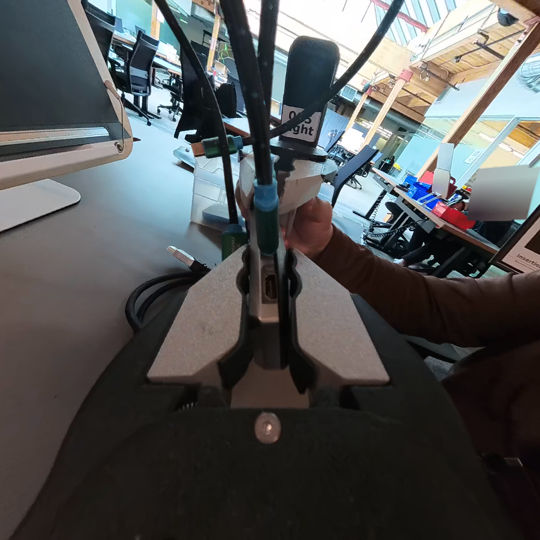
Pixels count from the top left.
How far from the camera would you say the spot at pixel (475, 64) is, in cm? Answer: 468.4
How far from the camera would you say the bare connector at (181, 257) is, in cm? Answer: 26.9
How far from the camera would you say the monitor at (44, 102) is, in cm? Answer: 19.7
How far from the camera would you say the spot at pixel (490, 272) is, in cm? Answer: 282.7
How far from the camera would you say the grey HDMI switch at (263, 309) is, in cm? Answer: 9.3
